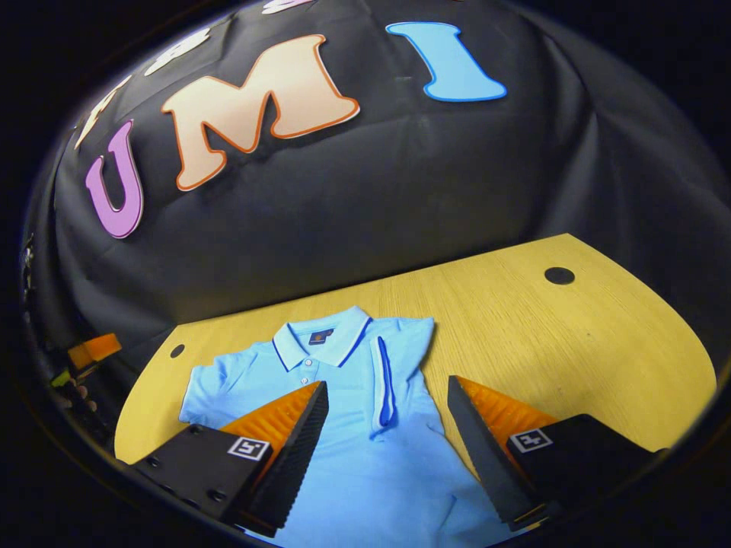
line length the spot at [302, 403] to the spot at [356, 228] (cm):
35.2
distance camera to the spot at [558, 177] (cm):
37.7
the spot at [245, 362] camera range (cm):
36.0
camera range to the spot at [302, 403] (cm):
10.9
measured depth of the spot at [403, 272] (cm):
47.5
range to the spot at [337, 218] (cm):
40.7
